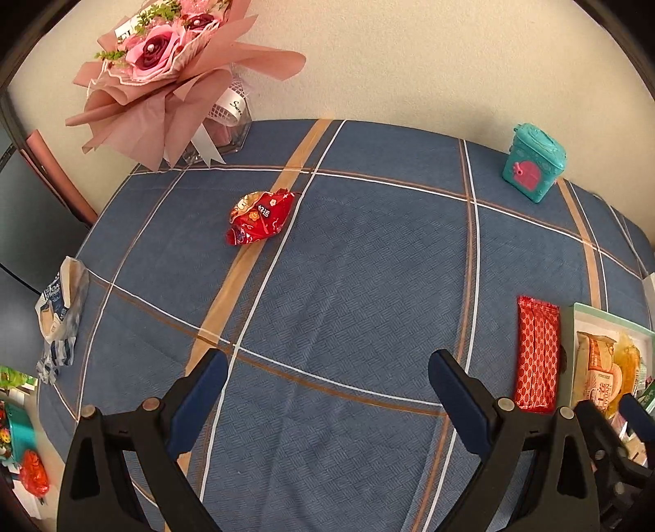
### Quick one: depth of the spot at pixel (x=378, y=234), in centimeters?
24.5 cm

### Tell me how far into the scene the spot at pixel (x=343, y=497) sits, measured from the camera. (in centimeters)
14.5 cm

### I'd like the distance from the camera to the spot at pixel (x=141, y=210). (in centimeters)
32.1 cm

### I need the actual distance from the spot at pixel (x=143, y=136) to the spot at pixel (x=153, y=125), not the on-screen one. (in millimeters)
17 mm

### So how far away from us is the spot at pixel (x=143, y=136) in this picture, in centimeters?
20.5 cm

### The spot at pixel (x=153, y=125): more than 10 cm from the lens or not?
Yep

